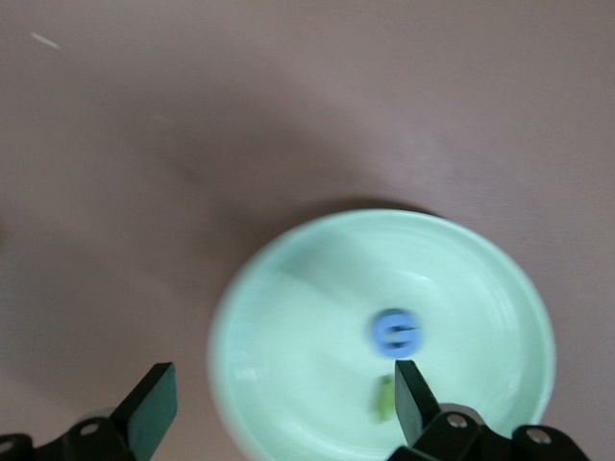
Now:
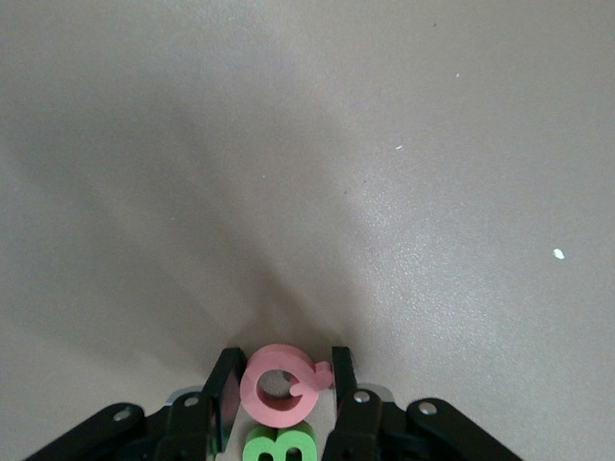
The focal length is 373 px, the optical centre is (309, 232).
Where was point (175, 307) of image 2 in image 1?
out of view
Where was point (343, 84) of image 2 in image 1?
out of view
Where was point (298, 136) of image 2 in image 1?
out of view
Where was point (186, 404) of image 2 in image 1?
on the gripper
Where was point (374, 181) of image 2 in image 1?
out of view
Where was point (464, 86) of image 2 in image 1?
out of view
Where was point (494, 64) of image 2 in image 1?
out of view
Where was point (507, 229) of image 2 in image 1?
out of view
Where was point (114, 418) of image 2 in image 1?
on the gripper
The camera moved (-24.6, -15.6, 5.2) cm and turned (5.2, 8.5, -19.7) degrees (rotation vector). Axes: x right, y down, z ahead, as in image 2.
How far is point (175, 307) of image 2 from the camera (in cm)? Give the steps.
Same point in image 1: out of view, so can't triangulate
Depth ≈ 15.2 cm
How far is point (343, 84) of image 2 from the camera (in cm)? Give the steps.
Same point in image 1: out of view, so can't triangulate
Depth ≈ 14.3 cm
